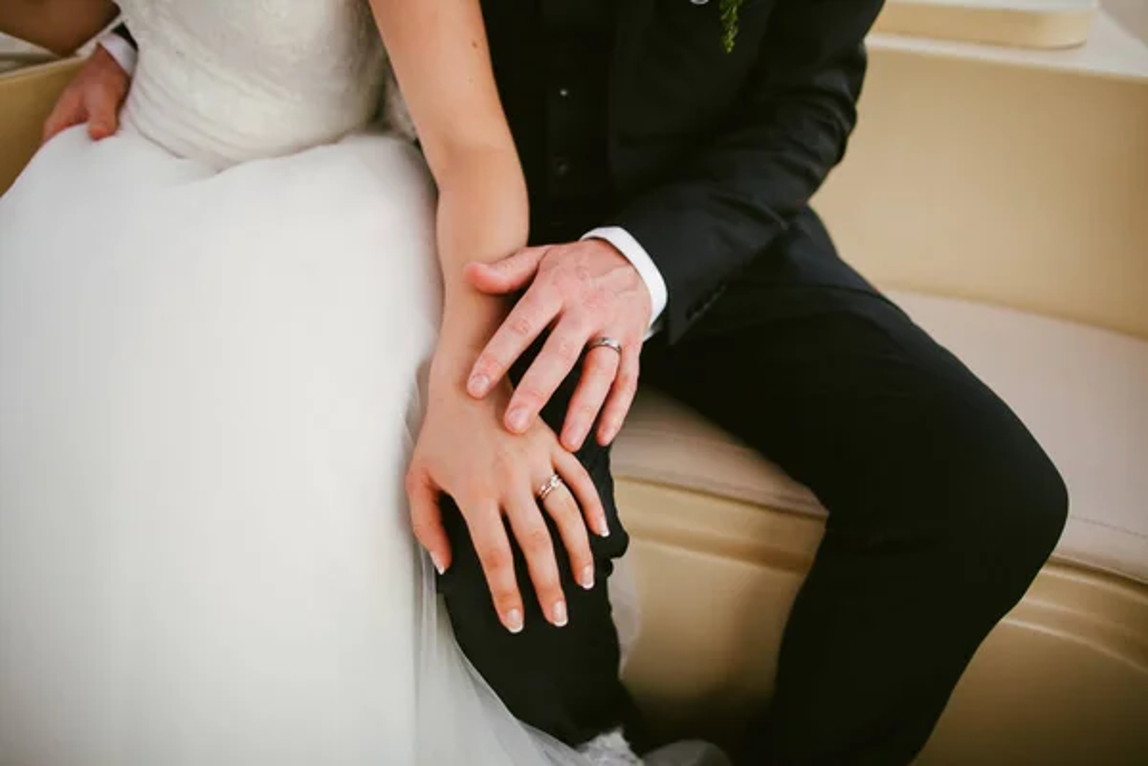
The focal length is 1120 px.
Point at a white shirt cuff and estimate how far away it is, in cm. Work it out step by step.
Position in the image: (640, 267)
Edge pixels: (611, 226), (664, 309)
Size in the image = sqrt((664 - 611)^2 + (309 - 226)^2) = 98 px
Real size: about 6.3 cm
Distance = focal length * real size / size in the image = 1120 * 6.3 / 98 = 72.0 cm
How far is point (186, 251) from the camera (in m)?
0.66
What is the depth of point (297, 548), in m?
0.61
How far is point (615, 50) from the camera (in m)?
0.75
